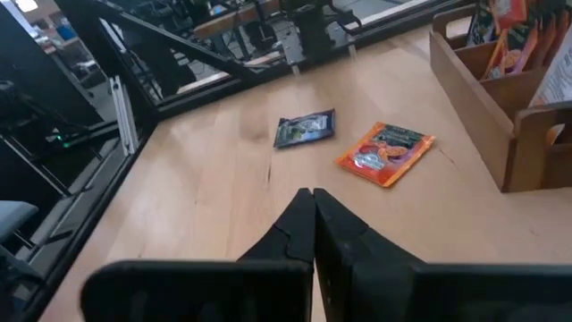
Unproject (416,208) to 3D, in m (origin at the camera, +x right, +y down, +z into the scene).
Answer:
(0.101, 0.037, 0.220)

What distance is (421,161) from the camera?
25.7 cm

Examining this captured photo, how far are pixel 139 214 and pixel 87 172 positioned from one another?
104.49 inches

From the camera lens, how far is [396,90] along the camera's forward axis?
0.368 metres

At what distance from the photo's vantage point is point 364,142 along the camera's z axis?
0.982 ft

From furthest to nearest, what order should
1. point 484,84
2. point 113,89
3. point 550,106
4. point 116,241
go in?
point 113,89 > point 116,241 > point 484,84 > point 550,106

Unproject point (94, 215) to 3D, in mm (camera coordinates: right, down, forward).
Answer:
(-241, 71, 367)

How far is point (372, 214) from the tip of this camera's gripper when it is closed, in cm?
13.7

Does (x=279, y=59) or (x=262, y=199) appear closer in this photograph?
(x=262, y=199)

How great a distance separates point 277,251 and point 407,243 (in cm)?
16.7

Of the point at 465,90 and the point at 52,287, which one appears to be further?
the point at 52,287

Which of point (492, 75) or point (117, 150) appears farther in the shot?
point (117, 150)

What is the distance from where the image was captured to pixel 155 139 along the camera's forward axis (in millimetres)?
511

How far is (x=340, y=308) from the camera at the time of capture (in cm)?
7.0

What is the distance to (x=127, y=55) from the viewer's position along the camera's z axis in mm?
524

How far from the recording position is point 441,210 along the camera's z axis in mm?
212

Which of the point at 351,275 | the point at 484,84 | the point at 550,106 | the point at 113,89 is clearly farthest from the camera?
the point at 113,89

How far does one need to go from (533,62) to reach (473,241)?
15.8 cm

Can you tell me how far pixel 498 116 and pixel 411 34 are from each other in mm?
362

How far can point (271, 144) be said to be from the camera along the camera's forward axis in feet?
1.201

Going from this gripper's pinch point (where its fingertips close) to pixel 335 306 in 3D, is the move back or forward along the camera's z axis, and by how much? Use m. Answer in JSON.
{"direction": "back", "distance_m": 0.036}

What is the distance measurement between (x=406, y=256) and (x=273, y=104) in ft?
1.366

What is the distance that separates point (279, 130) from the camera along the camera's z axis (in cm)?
38.1

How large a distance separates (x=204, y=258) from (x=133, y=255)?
8.7 centimetres

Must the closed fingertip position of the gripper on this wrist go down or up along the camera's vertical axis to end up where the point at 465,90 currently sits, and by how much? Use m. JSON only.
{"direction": "up", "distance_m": 0.079}

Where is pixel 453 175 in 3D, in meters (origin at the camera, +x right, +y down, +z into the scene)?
(0.137, 0.013, 0.233)

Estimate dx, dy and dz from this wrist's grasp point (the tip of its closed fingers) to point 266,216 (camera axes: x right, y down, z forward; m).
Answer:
(-0.026, 0.033, 0.158)
